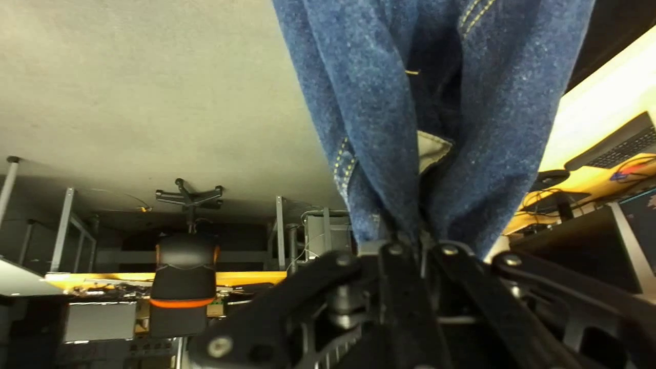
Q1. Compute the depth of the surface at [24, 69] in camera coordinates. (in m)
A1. 2.1 meters

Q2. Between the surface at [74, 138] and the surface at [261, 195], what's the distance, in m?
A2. 1.6 meters

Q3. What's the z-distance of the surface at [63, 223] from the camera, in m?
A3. 3.6 meters

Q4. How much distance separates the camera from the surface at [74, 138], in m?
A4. 2.7 meters

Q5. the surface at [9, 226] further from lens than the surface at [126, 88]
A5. yes

